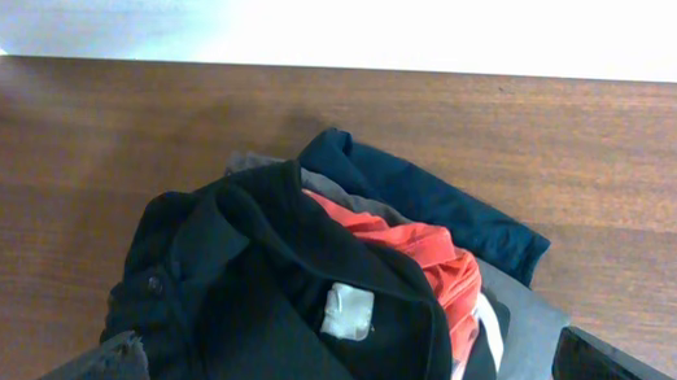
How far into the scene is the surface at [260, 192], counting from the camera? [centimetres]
25.9 cm
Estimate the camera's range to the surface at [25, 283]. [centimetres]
42.4 cm
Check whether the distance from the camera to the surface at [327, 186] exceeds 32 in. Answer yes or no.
No
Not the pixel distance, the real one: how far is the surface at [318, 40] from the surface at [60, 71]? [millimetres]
301 mm
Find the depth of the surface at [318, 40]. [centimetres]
40.2 cm
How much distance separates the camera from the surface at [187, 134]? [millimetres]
443 mm
